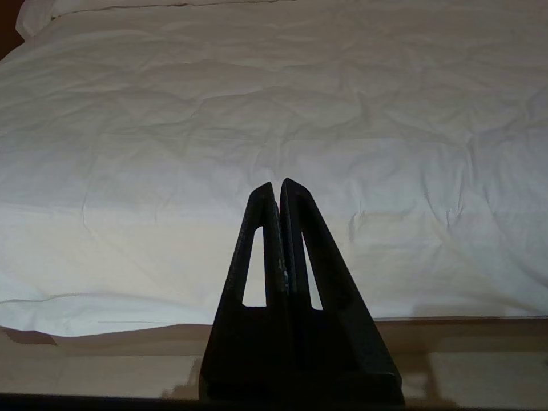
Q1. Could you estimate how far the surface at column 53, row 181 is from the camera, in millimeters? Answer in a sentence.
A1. The distance from the camera to the surface at column 53, row 181 is 503 mm.

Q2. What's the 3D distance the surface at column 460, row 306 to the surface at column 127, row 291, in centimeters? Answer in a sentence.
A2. The segment joining the surface at column 460, row 306 and the surface at column 127, row 291 has a length of 54.7 cm.

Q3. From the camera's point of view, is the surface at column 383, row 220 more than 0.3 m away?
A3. yes

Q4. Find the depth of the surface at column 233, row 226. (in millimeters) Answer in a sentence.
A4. The surface at column 233, row 226 lies at roughly 502 mm from the camera.

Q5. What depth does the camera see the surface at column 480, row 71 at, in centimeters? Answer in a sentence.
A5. Measured from the camera, the surface at column 480, row 71 is 79.5 cm away.

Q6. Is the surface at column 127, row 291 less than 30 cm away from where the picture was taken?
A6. no

